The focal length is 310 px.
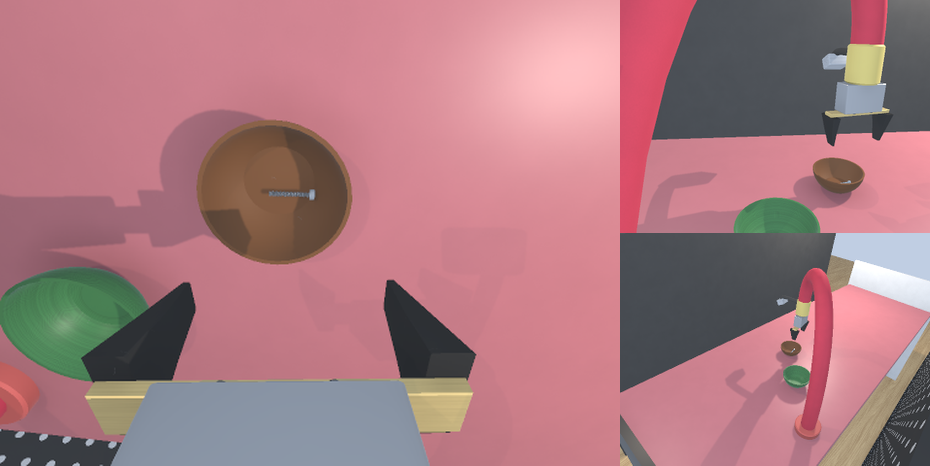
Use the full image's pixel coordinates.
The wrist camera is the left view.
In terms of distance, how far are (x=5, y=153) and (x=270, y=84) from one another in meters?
0.20

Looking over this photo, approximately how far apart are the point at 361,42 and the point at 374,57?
12 millimetres

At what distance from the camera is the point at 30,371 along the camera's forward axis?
1.121 ft

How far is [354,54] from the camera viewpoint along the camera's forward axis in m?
0.20

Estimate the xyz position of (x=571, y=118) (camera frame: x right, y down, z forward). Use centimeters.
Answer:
(17.6, -7.8, 21.4)

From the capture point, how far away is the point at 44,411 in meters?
0.38

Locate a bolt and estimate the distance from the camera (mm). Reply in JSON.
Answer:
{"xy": [293, 194], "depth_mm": 229}

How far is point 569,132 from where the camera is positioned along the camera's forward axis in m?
0.22

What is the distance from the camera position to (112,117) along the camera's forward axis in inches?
8.36

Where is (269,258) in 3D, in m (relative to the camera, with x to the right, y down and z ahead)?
(-0.030, 0.018, 0.225)

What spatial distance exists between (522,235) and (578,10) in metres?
0.15

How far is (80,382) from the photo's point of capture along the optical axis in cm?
35.1

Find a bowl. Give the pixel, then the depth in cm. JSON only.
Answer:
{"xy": [276, 168], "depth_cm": 22.6}

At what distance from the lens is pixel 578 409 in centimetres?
37.1

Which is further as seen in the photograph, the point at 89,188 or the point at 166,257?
the point at 166,257

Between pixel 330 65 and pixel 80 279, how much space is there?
0.752ft

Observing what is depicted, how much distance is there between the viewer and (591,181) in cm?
23.6
